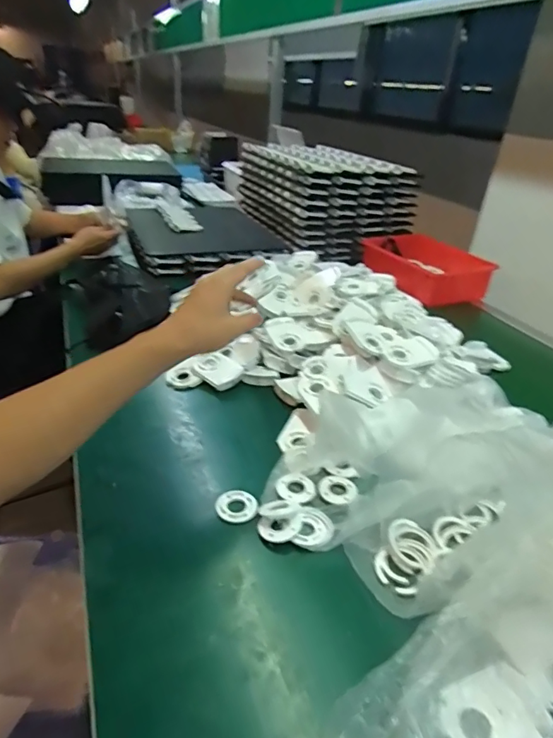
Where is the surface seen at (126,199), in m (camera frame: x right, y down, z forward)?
(-0.530, -0.599, 1.646)

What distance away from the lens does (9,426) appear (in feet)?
1.25

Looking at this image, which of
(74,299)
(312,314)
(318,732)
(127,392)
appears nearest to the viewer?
(318,732)

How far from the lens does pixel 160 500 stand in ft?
1.74

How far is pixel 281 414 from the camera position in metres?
0.68

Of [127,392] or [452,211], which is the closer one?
[127,392]

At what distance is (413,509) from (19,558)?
1.04m

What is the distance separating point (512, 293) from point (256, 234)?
85.9 cm

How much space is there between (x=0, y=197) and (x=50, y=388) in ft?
3.41

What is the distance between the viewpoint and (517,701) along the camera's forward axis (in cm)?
34.7

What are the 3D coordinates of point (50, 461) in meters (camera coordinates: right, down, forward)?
(-0.195, 0.080, 0.403)

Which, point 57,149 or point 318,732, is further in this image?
point 57,149

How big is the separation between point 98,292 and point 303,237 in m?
0.60

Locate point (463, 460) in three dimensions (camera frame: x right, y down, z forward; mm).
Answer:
(212, 104, 529)

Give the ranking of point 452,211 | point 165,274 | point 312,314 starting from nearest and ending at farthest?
point 312,314
point 165,274
point 452,211

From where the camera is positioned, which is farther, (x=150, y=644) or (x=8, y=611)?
(x=8, y=611)

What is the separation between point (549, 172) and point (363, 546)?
130.4 cm

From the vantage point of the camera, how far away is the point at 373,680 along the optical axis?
350 millimetres

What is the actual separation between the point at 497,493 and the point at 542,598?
157 mm

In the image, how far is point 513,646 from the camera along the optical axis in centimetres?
39.5

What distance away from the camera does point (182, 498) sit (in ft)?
1.75

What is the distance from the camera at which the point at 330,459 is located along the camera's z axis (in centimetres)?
57.1

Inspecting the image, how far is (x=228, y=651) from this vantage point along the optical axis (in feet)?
1.26
